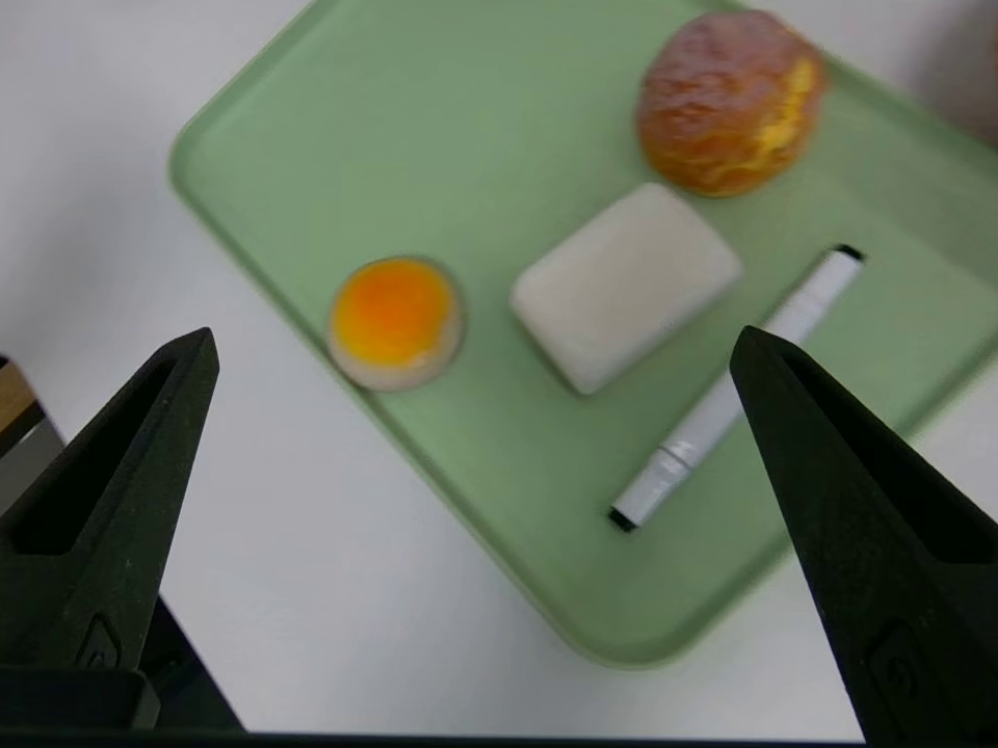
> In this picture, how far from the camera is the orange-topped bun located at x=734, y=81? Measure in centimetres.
roughly 27 cm
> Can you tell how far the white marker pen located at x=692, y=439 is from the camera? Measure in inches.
roughly 11 in
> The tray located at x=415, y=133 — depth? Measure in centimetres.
roughly 37 cm
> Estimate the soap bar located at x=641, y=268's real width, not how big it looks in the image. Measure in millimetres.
roughly 60 mm
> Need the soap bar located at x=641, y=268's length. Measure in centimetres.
roughly 9 cm
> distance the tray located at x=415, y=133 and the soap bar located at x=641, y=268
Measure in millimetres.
roughly 153 mm
